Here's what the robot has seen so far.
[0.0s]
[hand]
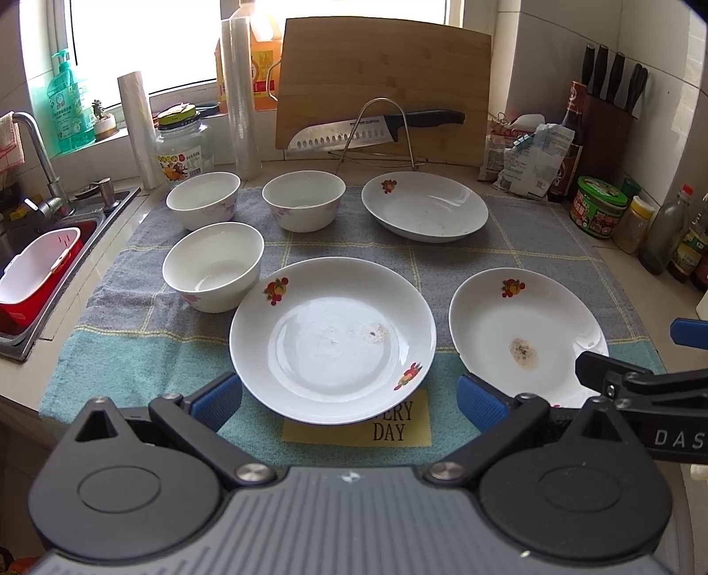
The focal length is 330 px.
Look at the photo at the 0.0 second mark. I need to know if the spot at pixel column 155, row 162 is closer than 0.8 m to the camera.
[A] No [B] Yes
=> [B] Yes
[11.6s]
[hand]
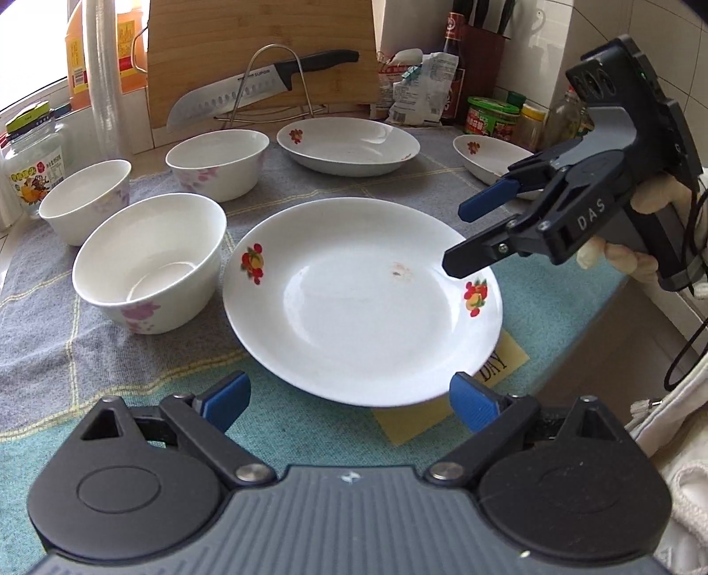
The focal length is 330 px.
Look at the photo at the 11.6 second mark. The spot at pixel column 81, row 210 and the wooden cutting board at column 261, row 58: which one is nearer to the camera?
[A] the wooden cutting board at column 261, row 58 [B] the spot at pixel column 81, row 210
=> [B] the spot at pixel column 81, row 210
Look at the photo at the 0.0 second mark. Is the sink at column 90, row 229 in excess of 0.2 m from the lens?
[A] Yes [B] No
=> [A] Yes
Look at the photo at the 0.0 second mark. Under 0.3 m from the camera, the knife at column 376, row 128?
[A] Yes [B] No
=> [B] No
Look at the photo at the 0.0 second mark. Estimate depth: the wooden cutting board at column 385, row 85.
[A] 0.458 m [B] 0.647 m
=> [A] 0.458 m
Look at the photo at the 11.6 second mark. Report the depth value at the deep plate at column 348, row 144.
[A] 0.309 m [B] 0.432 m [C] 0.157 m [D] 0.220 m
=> [B] 0.432 m
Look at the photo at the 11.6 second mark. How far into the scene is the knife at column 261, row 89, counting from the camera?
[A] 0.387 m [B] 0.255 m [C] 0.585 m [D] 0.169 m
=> [A] 0.387 m
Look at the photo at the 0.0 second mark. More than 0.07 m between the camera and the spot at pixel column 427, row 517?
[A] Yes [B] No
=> [B] No
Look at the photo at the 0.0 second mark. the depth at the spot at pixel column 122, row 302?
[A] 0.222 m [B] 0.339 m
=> [B] 0.339 m
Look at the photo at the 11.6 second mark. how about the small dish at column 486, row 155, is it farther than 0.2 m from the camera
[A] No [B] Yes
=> [B] Yes
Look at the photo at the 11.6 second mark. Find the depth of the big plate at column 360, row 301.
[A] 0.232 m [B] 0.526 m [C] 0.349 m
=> [A] 0.232 m
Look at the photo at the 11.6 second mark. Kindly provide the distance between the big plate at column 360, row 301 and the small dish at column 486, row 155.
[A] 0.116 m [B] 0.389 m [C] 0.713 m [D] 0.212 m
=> [B] 0.389 m
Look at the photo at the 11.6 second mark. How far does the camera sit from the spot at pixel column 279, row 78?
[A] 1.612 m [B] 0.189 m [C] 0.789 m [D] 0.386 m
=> [D] 0.386 m
